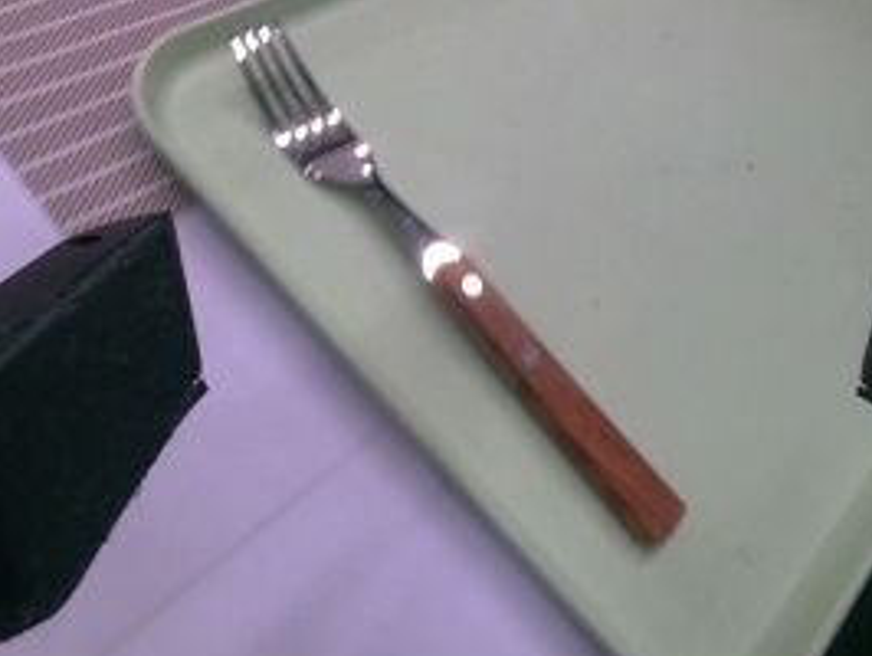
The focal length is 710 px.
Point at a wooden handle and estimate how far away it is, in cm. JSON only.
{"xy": [644, 500], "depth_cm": 19.7}
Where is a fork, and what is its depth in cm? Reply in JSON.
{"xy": [316, 139], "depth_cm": 23.6}
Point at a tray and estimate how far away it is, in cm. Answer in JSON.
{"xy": [667, 103], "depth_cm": 28.7}
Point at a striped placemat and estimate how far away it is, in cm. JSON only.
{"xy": [31, 1], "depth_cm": 24.0}
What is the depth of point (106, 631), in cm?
15.7
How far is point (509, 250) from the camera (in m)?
0.233
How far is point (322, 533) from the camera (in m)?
0.179
